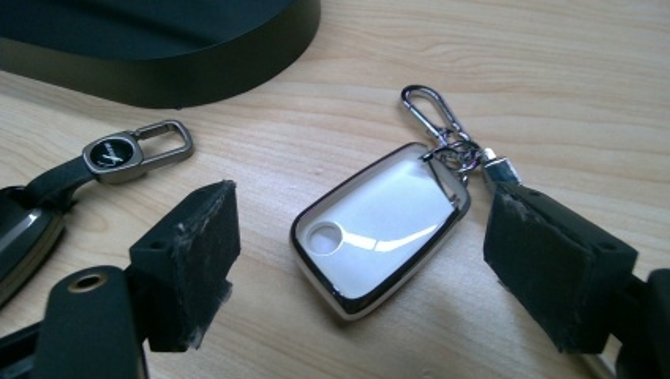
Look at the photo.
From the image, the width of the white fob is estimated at forty-one millimetres.
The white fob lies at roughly one hundred twenty-two millimetres from the camera.
